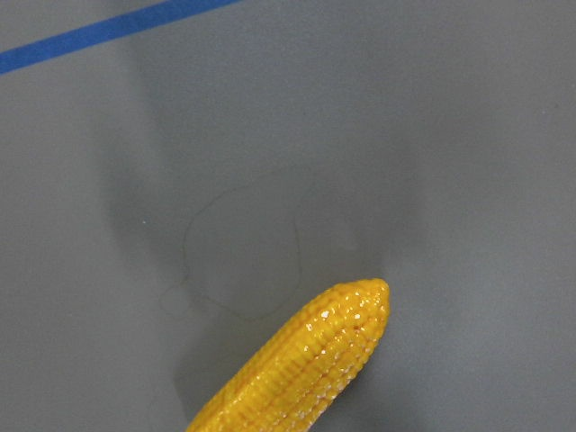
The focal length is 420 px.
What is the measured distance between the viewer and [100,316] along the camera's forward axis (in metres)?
0.229

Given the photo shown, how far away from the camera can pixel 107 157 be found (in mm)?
217

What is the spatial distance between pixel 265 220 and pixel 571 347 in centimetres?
17.6

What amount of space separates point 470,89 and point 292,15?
9.5 centimetres

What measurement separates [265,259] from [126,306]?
8.1 cm

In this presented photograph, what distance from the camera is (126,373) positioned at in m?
0.232

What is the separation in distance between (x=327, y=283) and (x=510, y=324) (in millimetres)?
99

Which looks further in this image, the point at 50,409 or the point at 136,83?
the point at 50,409

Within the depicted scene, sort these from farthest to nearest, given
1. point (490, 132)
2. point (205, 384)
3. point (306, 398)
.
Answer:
point (205, 384) → point (490, 132) → point (306, 398)

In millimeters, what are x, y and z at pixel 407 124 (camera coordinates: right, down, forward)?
(60, -45, 208)

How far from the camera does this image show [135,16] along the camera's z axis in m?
0.207

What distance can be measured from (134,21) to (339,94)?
10.9 cm

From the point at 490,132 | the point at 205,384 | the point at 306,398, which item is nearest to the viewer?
the point at 306,398

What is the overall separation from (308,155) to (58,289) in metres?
0.155

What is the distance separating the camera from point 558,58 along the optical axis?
0.202 meters

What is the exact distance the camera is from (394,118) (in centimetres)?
20.8

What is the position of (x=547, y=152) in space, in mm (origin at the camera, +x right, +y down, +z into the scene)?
(130, -31, 207)

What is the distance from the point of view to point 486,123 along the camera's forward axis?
0.207 m

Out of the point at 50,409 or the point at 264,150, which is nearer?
the point at 264,150

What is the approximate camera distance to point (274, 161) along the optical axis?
0.213m

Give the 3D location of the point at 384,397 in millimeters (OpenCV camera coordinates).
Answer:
(53, 100, 227)

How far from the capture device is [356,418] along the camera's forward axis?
229 mm

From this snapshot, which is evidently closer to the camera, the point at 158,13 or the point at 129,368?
the point at 158,13
